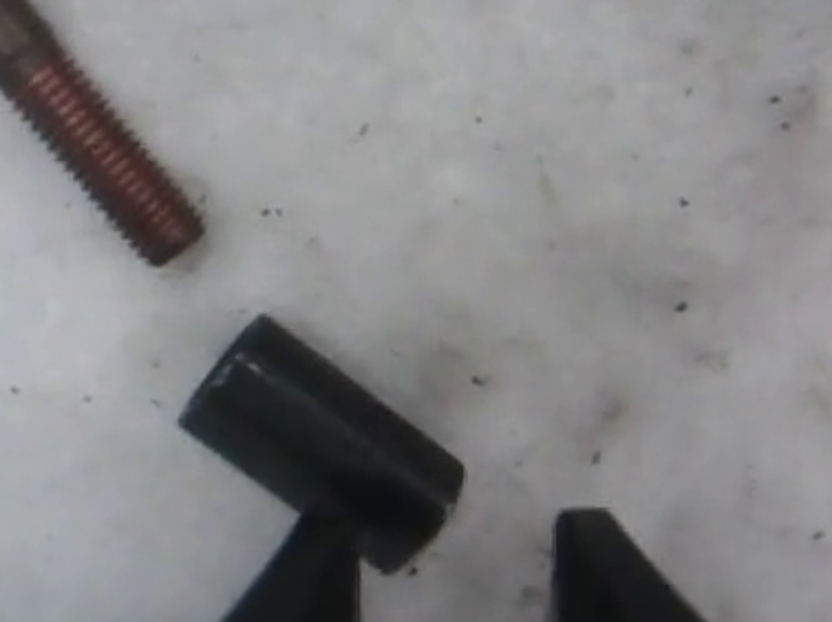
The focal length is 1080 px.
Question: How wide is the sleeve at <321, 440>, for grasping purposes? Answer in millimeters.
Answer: 17 mm

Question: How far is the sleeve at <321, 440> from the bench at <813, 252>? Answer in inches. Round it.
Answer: 3 in

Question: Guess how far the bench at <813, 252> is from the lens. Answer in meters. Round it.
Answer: 0.14 m

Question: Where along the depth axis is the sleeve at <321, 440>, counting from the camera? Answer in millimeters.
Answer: 132 mm

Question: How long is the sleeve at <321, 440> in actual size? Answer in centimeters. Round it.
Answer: 3 cm

